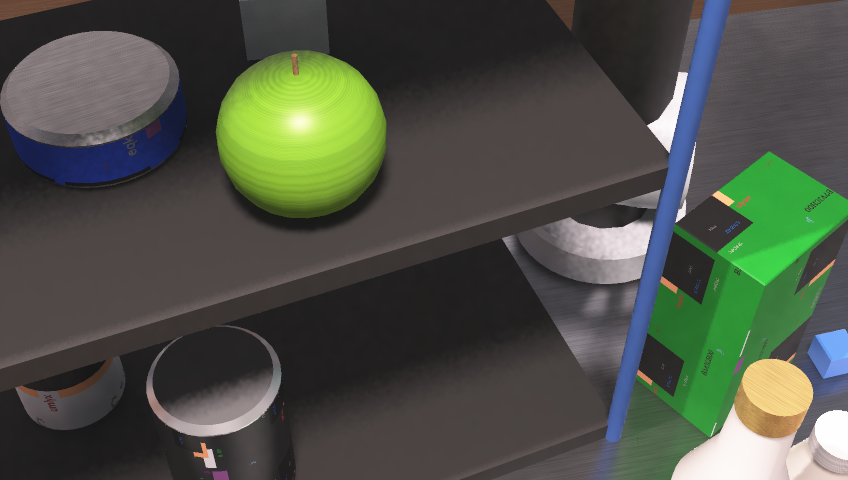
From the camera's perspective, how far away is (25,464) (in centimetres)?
70.1

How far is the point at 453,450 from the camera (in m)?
0.710

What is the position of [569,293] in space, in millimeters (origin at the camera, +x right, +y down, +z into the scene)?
(106, 39, 816)

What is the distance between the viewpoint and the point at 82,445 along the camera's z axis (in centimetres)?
71.1

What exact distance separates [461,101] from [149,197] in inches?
6.56

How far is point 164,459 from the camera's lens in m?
0.704

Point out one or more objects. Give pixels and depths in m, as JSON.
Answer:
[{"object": "can", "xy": [95, 109], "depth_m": 0.524}, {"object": "box", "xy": [739, 286], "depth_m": 0.635}]

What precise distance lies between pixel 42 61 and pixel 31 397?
239mm

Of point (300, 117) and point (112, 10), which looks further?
point (112, 10)

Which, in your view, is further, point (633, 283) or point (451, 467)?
point (633, 283)

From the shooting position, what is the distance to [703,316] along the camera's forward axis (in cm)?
67.4

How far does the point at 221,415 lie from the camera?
59.7 centimetres

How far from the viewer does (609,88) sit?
0.591 metres

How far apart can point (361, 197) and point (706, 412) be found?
312 millimetres

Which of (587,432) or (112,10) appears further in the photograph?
(587,432)

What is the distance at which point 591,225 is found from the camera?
32.00 inches

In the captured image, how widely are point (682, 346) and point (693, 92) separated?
0.785ft

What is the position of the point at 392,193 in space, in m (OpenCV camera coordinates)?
(-0.015, -0.022, 0.537)
